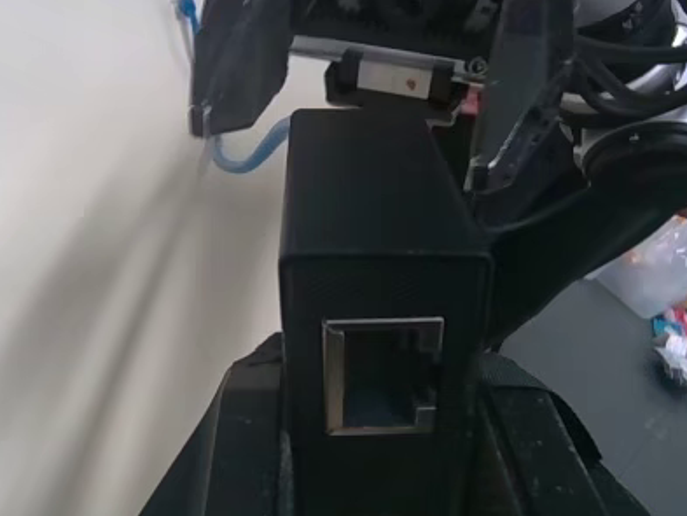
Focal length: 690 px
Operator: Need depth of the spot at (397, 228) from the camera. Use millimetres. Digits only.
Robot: 74
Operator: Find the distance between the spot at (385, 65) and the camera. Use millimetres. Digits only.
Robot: 182
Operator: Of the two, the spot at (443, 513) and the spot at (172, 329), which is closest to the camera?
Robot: spot at (443, 513)
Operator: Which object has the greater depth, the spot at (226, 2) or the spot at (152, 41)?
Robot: spot at (152, 41)
